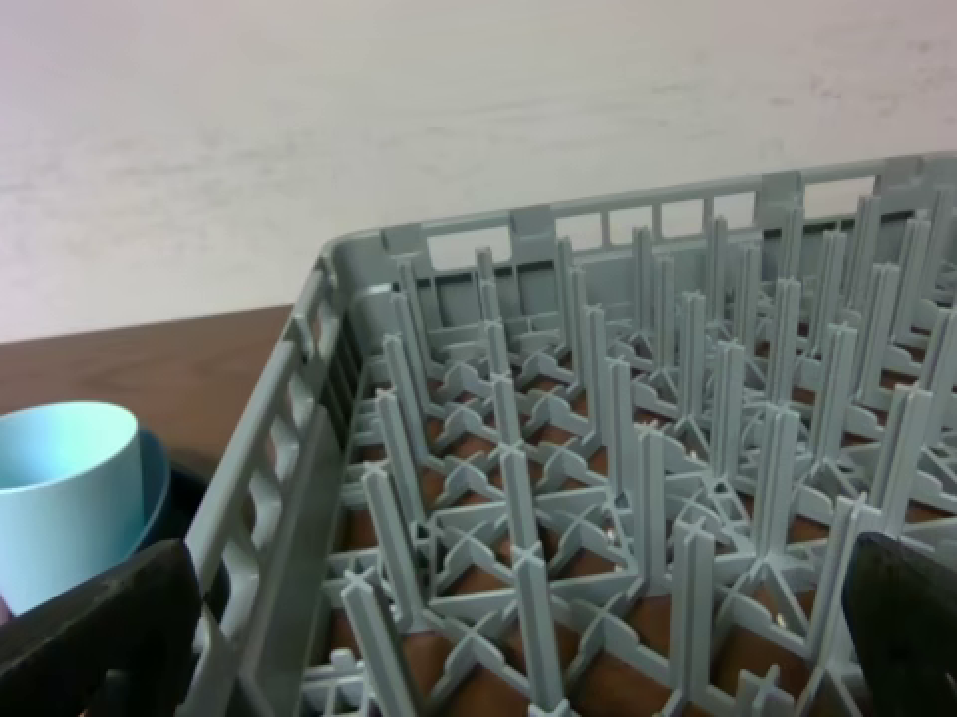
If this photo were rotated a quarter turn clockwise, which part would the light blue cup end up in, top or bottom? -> top
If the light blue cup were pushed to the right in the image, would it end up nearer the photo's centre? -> yes
